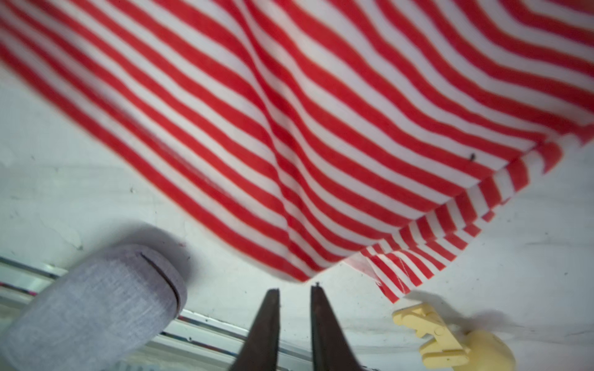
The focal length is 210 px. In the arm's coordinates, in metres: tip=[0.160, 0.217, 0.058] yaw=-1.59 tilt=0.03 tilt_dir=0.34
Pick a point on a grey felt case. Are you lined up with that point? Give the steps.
Grey felt case: pixel (96, 298)
Going straight down, the gripper lands at: (295, 231)
Gap right in the picture ~ -0.119 m
Gap up in the picture ~ -0.027 m
Picture right, in the arm's axes = (cos(yaw), sin(yaw)) = (cos(-1.59), sin(-1.59)) = (-0.019, -1.000)
Picture up, in the arm's axes = (-sin(yaw), cos(yaw)) = (1.000, -0.019)
Move = gap right * picture right + gap up * picture up = -0.119 * (-0.019, -1.000) + (-0.027) * (1.000, -0.019) = (-0.025, 0.120) m
New position = tip + move = (0.160, 0.217) + (-0.025, 0.120) = (0.135, 0.337) m
Length of the move = sqrt((-0.025)**2 + 0.120**2) = 0.123 m
Lined up (within 0.02 m)? 0.123 >= 0.02, so no
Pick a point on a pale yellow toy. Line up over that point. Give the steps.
Pale yellow toy: pixel (443, 337)
Going straight down, the gripper lands at: (295, 231)
Gap right in the picture ~ 0.113 m
Gap up in the picture ~ -0.080 m
Picture right, in the arm's axes = (cos(yaw), sin(yaw)) = (cos(-1.59), sin(-1.59)) = (-0.019, -1.000)
Picture up, in the arm's axes = (-sin(yaw), cos(yaw)) = (1.000, -0.019)
Move = gap right * picture right + gap up * picture up = 0.113 * (-0.019, -1.000) + (-0.080) * (1.000, -0.019) = (-0.082, -0.111) m
New position = tip + move = (0.160, 0.217) + (-0.082, -0.111) = (0.078, 0.106) m
Length of the move = sqrt((-0.082)**2 + (-0.111)**2) = 0.138 m
Lined up before the move (within 0.02 m)? 0.138 >= 0.02, so no
